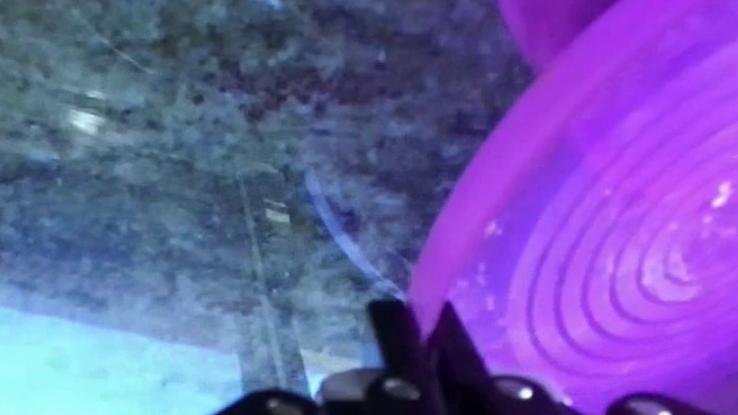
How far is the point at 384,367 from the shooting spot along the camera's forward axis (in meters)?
0.14

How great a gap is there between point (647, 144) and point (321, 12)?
8.7 cm

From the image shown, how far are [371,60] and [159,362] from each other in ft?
0.36

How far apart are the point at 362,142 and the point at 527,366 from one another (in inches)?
3.10

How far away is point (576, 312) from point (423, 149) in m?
0.07

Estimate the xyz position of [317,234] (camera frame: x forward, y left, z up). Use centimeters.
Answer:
(23.7, 1.5, -0.8)

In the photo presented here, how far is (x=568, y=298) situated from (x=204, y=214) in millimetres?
101

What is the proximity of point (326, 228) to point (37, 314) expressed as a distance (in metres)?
0.09

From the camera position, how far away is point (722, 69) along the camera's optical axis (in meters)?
0.15

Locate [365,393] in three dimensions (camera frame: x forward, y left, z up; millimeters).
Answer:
(127, 1, -29)

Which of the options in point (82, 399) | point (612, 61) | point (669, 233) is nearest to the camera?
point (612, 61)

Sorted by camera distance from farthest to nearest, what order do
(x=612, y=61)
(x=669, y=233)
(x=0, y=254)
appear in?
(x=0, y=254)
(x=669, y=233)
(x=612, y=61)

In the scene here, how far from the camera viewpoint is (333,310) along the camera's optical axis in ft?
0.82

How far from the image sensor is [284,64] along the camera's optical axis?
212 mm

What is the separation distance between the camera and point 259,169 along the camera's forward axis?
0.734ft

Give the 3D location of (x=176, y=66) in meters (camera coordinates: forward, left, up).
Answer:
(0.206, 0.049, 0.035)

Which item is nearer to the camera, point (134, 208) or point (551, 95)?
point (551, 95)

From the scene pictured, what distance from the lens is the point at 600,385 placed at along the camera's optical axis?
19.1 cm

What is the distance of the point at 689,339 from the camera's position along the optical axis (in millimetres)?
191

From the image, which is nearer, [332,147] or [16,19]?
[16,19]

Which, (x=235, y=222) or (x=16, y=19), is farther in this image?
(x=235, y=222)

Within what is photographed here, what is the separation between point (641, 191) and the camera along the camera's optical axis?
0.542 ft

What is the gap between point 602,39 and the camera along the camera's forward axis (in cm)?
14.4
